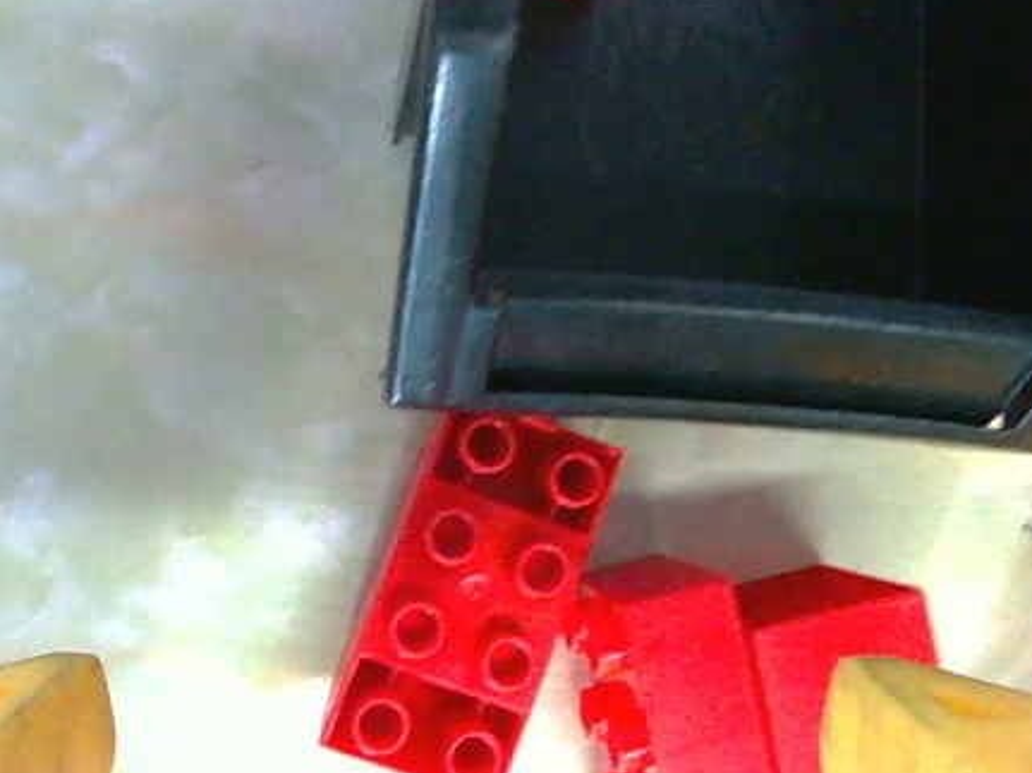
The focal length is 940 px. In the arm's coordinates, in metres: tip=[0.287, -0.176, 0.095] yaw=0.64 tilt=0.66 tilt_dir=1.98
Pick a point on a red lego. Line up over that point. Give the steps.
Red lego: at (472, 604)
Spot straight below the gripper: (402, 578)
Offset right in the picture ≈ 0.012 m
Offset up in the picture ≈ -0.004 m
Picture right, in the arm's axes = (cos(yaw), sin(yaw)) = (cos(0.64), sin(0.64)) = (0.802, 0.597)
Picture up, in the arm's axes = (-sin(yaw), cos(yaw)) = (-0.597, 0.802)
Move = offset right × picture right + offset up × picture up = 0.012 × (0.802, 0.597) + (-0.004) × (-0.597, 0.802) = (0.012, 0.004) m
Goal = tip + move = (0.287, -0.176) + (0.012, 0.004) = (0.299, -0.172) m
Distance to move = √(0.012² + 0.004²) = 0.013 m
Lined up to begin with (within 0.02 m)? 0.013 < 0.02, so yes
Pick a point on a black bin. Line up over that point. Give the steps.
Black bin: at (767, 92)
Spot straight below the gripper: (402, 578)
Offset right in the picture ≈ 0.074 m
Offset up in the picture ≈ 0.094 m
Picture right, in the arm's axes = (cos(yaw), sin(yaw)) = (cos(0.64), sin(0.64)) = (0.802, 0.597)
Picture up, in the arm's axes = (-sin(yaw), cos(yaw)) = (-0.597, 0.802)
Move = offset right × picture right + offset up × picture up = 0.074 × (0.802, 0.597) + 0.094 × (-0.597, 0.802) = (0.003, 0.120) m
Goal = tip + move = (0.287, -0.176) + (0.003, 0.120) = (0.290, -0.056) m
Distance to move = √(0.003² + 0.120²) = 0.120 m
Lined up to begin with (within 0.02 m)? 0.120 ≥ 0.02, so no
